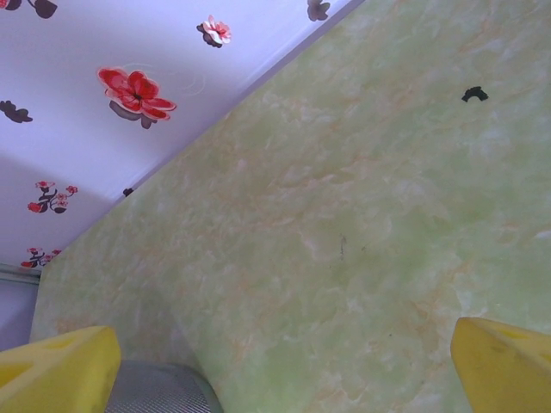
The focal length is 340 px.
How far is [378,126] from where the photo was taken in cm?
36.4

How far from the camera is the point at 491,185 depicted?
0.278 meters

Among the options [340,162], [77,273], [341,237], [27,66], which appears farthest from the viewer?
[77,273]

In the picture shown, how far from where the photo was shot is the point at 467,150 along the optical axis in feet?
0.980

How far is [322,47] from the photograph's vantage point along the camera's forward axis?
460mm

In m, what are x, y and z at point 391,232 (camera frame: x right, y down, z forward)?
(0.107, 0.024, 0.316)

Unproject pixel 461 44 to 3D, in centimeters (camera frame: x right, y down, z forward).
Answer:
(18.6, -16.5, 33.7)

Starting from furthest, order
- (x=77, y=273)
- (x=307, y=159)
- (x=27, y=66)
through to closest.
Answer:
(x=77, y=273) > (x=27, y=66) > (x=307, y=159)

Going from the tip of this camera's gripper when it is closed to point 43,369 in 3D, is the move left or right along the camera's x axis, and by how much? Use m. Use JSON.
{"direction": "left", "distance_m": 0.050}

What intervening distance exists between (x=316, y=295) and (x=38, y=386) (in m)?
0.293

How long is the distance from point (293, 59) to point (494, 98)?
283mm

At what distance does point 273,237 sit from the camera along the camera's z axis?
0.401 meters

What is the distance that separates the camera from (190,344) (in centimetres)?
42.4

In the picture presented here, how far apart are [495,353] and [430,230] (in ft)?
0.778

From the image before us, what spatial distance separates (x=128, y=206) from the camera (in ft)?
2.117

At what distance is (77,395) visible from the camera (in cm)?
7.8

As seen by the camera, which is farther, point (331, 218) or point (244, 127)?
point (244, 127)

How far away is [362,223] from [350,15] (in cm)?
29.7

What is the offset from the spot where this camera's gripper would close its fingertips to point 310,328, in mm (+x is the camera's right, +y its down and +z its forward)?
(31, 84, 240)

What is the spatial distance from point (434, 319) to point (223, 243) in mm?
273

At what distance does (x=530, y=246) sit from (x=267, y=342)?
256 millimetres

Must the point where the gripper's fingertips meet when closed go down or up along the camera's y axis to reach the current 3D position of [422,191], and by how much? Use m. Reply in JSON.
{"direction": "up", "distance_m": 0.051}

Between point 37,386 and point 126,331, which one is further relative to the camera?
point 126,331

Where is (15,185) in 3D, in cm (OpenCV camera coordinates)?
(-47.6, -3.9, 60.3)

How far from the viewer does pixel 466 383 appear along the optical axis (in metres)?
0.087

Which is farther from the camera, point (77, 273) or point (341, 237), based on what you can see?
point (77, 273)

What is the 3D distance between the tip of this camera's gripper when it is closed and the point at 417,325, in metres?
0.224
